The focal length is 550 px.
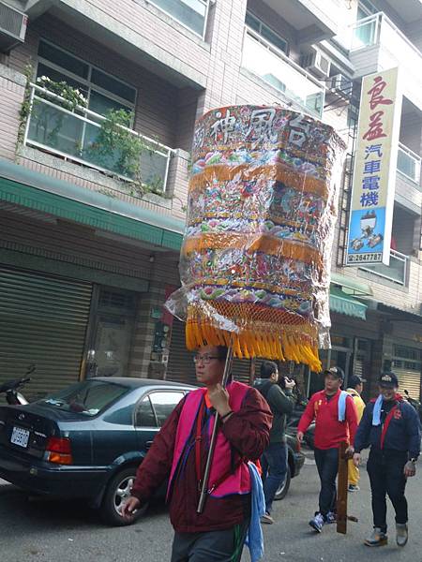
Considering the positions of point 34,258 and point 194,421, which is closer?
point 194,421

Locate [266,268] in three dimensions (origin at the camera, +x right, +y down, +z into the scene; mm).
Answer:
(323, -73, 3205)

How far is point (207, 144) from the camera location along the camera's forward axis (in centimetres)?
355

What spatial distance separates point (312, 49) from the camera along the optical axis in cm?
1698

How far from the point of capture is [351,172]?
16359mm

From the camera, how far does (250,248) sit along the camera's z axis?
3199mm

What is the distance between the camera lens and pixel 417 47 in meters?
21.8

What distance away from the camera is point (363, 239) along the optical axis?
601 inches

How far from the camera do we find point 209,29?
41.1 ft

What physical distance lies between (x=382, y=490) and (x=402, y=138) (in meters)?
17.8

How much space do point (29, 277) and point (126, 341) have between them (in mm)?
2586

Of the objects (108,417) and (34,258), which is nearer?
(108,417)

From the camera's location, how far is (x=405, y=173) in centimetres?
1902

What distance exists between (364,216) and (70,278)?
334 inches

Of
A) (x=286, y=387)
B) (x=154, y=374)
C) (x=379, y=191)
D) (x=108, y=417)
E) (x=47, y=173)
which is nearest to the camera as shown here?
(x=108, y=417)

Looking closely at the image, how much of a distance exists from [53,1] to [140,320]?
6.09m

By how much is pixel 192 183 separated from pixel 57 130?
6.98 metres

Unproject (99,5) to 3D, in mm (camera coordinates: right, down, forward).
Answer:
(-2054, -5105, 10219)

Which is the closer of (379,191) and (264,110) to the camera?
(264,110)

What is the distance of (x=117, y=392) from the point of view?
19.3 feet

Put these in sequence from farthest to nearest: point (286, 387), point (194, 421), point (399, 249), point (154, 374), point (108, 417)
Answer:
1. point (399, 249)
2. point (154, 374)
3. point (286, 387)
4. point (108, 417)
5. point (194, 421)

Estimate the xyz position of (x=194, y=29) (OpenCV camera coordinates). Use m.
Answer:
(-0.37, -5.60, 12.30)

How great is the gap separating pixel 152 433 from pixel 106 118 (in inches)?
262
